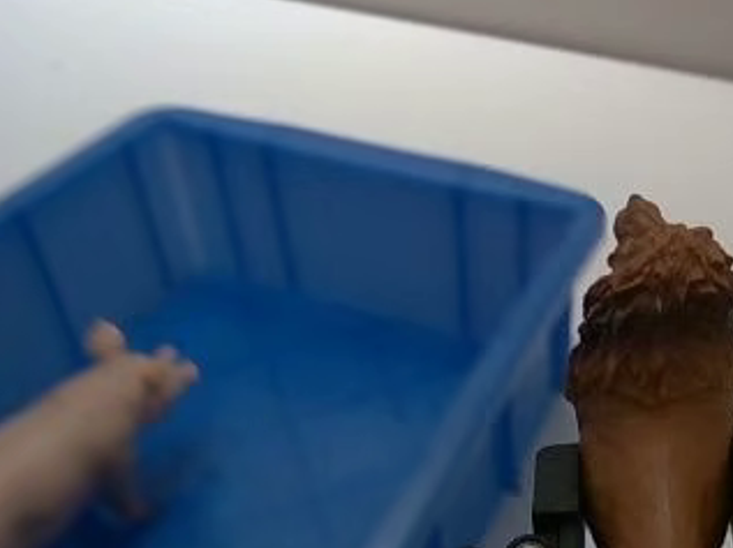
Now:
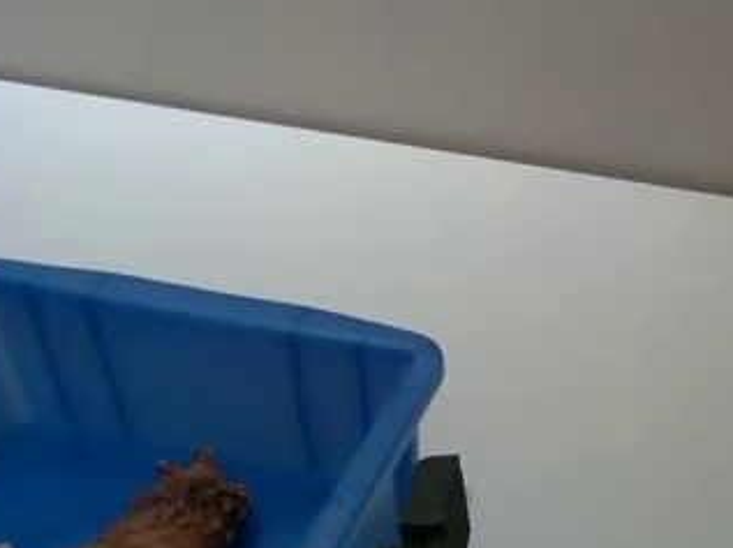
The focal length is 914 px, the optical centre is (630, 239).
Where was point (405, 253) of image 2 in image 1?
[552, 145]
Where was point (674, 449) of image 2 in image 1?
out of view
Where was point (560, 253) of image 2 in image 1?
[706, 153]
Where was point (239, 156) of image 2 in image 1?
[392, 51]
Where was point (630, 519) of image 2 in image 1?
out of view
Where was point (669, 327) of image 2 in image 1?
out of view
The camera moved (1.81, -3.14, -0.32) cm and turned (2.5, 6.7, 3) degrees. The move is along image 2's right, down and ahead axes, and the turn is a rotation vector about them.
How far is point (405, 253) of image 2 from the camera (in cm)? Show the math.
In image 1: (552, 145)
Lens distortion: small
With the camera's turn undone = (552, 145) rotated by (-2.5, -6.7, -3) degrees = (439, 191)
Shift in y = 191 - 253 = -62 px
Pixels from centre = 191 - 239 = -48 px
Depth = (focal length * move down - pixels from centre * move ahead) / shift = (914 * (-3.14) - (-48) * (-0.32)) / (-62) = (-2869.96 - 15.36) / (-62) = -2885.32 / (-62) = 46.5 cm
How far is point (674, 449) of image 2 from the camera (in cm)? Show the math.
In image 1: out of view, so can't triangulate
Depth by eye: about 36.9 cm
